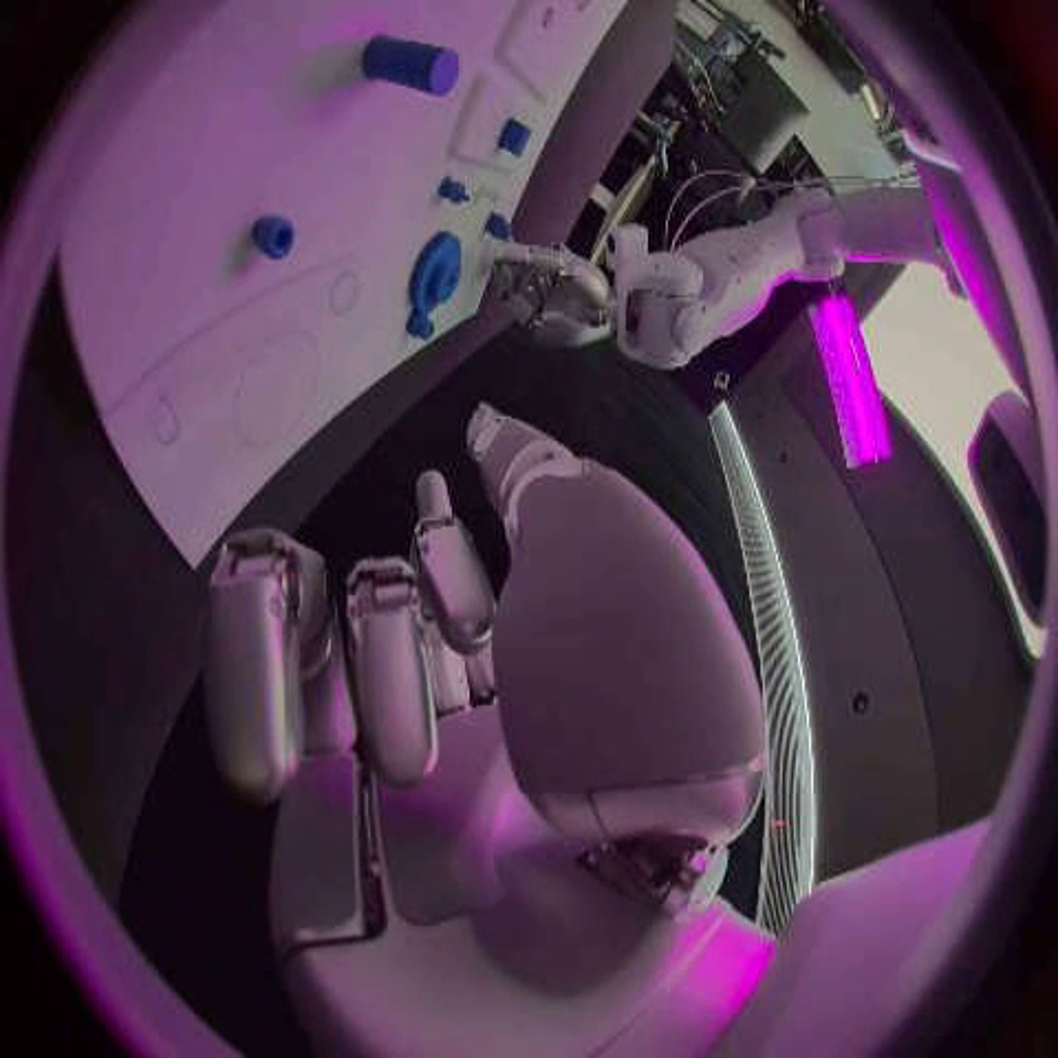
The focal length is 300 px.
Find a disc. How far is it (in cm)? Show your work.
Pixel: (430, 274)
Edge pixels: (419, 335), (448, 233)
Size in the image = sqrt((448 - 419)**2 + (335 - 233)**2) = 106 px
True size ~ 7.6 cm
Distance from the camera = focal length * true size / size in the image = 300 * 7.6 / 106 = 21.5 cm
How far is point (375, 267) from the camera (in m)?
0.153
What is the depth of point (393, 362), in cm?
25.2
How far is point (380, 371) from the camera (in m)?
0.239
